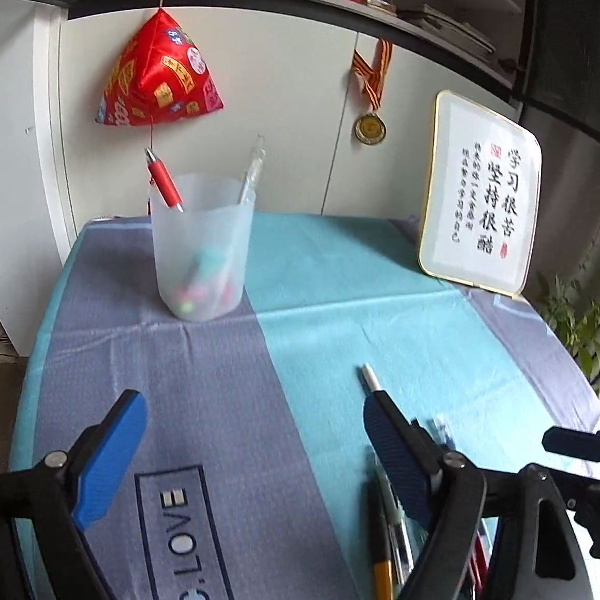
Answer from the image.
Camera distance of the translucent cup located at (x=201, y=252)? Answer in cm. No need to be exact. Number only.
21

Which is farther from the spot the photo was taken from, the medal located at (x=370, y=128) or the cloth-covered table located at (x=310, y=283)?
medal

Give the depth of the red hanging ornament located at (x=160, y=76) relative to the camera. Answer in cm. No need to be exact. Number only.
29

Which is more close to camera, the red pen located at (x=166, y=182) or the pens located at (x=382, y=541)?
pens

